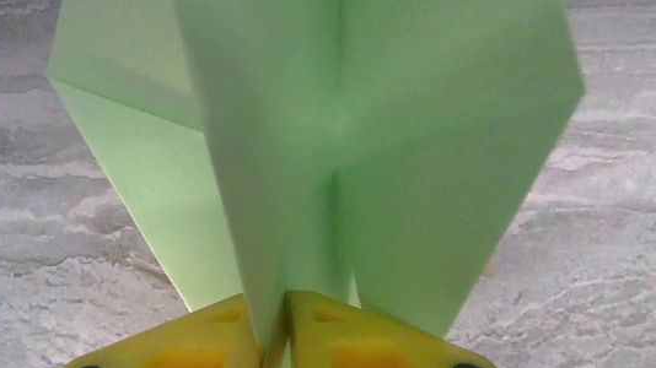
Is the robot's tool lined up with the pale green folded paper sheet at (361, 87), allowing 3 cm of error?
no
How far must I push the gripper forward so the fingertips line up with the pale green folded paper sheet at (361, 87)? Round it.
About 2 cm.
